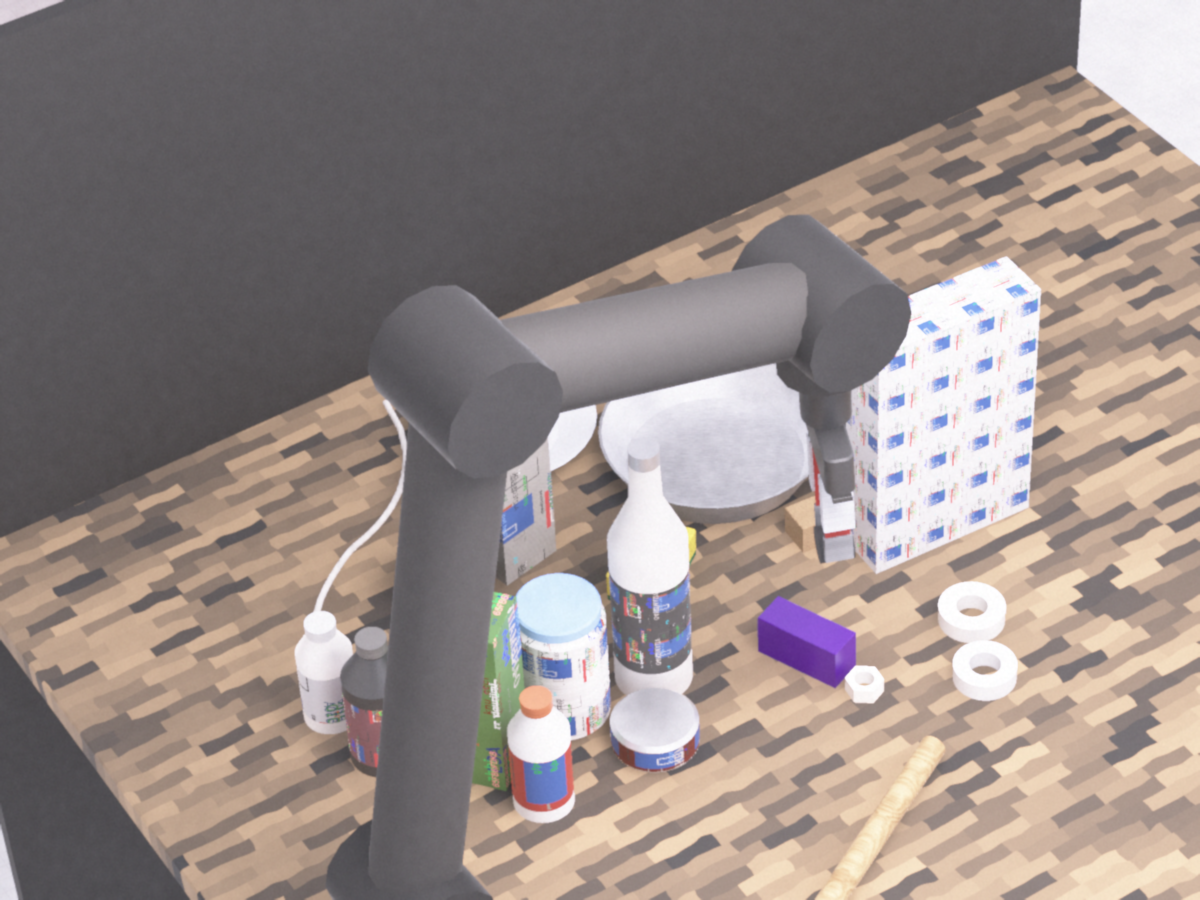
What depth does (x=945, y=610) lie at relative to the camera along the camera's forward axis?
3430 millimetres

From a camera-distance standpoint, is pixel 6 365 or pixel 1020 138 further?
pixel 1020 138

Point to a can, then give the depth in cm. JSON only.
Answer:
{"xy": [654, 730], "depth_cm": 330.7}

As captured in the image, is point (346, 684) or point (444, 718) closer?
point (444, 718)

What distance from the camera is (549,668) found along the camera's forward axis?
3275 millimetres

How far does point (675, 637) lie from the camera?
10.927 feet

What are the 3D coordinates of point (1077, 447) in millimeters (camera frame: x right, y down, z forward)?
(496, -3, 3623)

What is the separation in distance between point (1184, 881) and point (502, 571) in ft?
2.478

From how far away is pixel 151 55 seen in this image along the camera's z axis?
3341mm

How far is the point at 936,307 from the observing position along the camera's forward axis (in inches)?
131.80

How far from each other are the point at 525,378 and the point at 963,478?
0.906 meters

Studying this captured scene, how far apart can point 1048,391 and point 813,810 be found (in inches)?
25.20

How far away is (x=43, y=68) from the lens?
327.8 cm

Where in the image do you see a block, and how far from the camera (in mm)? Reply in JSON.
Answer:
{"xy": [806, 642], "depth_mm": 3368}

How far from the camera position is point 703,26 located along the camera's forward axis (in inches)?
146.98

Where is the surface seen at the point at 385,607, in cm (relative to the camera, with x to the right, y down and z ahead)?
(-21.5, 15.8, 349.3)

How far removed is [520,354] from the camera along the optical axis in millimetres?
2678

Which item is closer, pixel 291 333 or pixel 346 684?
pixel 346 684

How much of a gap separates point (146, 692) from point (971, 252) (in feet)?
3.501
